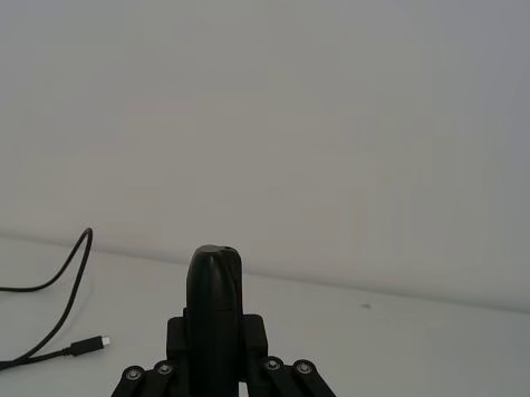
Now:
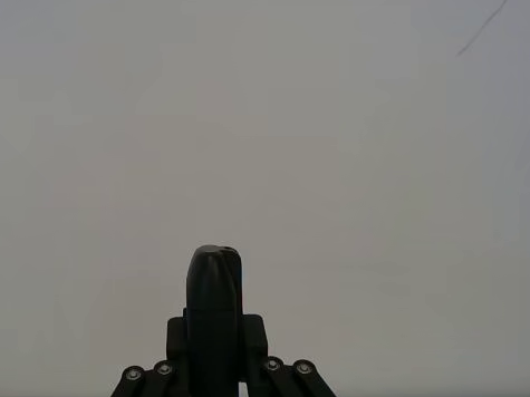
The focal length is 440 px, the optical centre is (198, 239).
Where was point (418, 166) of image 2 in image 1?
[411, 54]
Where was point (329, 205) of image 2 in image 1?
[315, 78]
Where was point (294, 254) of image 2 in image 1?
[268, 123]
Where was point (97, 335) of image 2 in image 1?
[57, 173]
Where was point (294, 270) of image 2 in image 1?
[264, 140]
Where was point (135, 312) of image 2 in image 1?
[99, 156]
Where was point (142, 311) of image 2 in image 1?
[106, 156]
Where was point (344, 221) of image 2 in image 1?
[325, 98]
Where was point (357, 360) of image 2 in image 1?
[303, 243]
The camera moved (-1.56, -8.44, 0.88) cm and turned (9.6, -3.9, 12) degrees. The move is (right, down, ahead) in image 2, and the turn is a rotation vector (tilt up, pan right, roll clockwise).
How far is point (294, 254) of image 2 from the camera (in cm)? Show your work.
Same point in image 1: (268, 123)
Lens distortion: small
Without the rotation = (268, 123) rotated by (-9.6, 3.9, -12) degrees = (279, 183)
Parallax in y = 183 - 254 = -71 px
Pixels from centre = 183 - 239 = -56 px
Depth = (focal length * move down - pixels from centre * move ahead) / parallax = (440 * (-8.44) - (-56) * 0.88) / (-71) = (-3713.6 - (-49.28)) / (-71) = -3664.32 / (-71) = 51.6 cm
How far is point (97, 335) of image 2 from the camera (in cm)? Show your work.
Same point in image 1: (57, 173)
Lens distortion: small
Without the rotation = (57, 173) rotated by (-9.6, 3.9, -12) degrees = (87, 274)
Parallax in y = 274 - 335 = -61 px
Pixels from centre = 274 - 239 = 35 px
Depth = (focal length * move down - pixels from centre * move ahead) / parallax = (440 * (-8.44) - 35 * 0.88) / (-61) = (-3713.6 - 30.8) / (-61) = -3744.4 / (-61) = 61.4 cm
